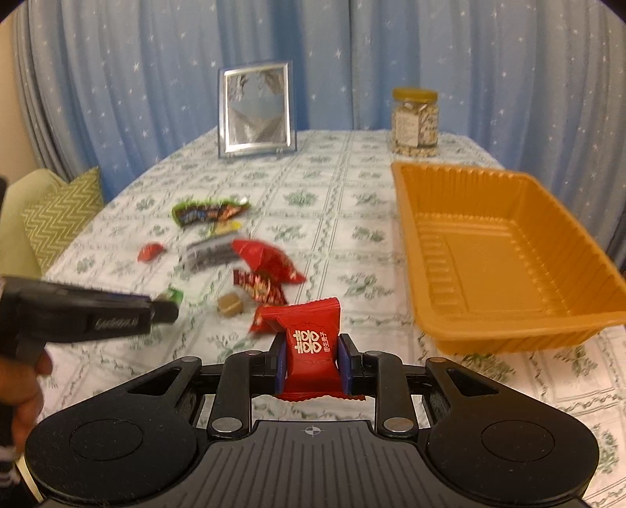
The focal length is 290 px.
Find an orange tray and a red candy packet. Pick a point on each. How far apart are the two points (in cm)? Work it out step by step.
Orange tray: at (505, 272), depth ≈ 26.9 cm
Red candy packet: at (266, 260), depth ≈ 25.7 cm
Gap across the image ≈ 25.1 cm
Depth gap = 26.9 − 25.7 = 1.2 cm
Total distance = √(gap across the image² + depth gap²) = √(25.1² + 1.2²) = 25.1 cm
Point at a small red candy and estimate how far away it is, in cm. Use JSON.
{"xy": [151, 251], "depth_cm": 33.5}
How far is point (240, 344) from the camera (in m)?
0.234
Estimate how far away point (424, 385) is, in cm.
8.2
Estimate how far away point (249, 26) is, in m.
0.613
